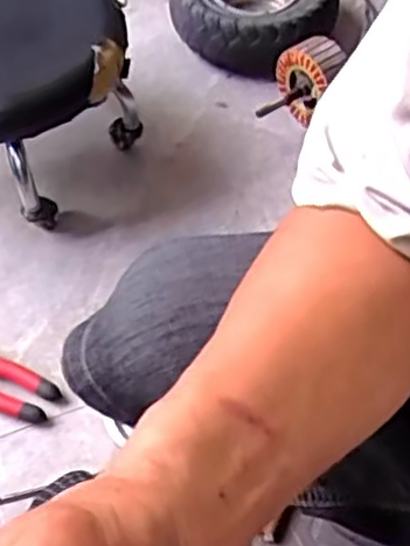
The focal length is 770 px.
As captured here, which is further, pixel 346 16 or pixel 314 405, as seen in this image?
pixel 346 16

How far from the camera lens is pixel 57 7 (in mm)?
986

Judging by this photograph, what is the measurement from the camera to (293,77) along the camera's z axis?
113.5 cm

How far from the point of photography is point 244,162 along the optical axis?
43.94 inches

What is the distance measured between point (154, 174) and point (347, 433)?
2.635ft

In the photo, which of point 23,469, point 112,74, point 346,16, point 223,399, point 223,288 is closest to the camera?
point 223,399

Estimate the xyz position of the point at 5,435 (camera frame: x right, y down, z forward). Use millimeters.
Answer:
(-227, 185, 861)

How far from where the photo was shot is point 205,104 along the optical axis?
3.889 feet

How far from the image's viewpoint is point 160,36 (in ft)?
4.181

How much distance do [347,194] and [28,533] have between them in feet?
0.812

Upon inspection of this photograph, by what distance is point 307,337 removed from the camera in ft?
1.069

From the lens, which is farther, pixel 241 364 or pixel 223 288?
pixel 223 288

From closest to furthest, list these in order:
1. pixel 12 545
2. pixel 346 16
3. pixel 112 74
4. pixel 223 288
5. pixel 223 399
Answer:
pixel 12 545
pixel 223 399
pixel 223 288
pixel 112 74
pixel 346 16

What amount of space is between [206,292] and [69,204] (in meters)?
0.656

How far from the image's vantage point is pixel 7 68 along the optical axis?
94.1 cm

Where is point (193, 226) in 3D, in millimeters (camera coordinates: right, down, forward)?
(-16, -61, 1064)

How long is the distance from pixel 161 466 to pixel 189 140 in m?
0.914

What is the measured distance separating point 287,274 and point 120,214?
28.40 inches

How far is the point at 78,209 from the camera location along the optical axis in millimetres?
1065

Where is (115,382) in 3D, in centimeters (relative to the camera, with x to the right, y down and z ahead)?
(-5.4, 6.5, 45.8)

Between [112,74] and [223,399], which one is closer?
[223,399]

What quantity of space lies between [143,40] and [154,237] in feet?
1.259

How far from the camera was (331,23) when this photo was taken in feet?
4.011
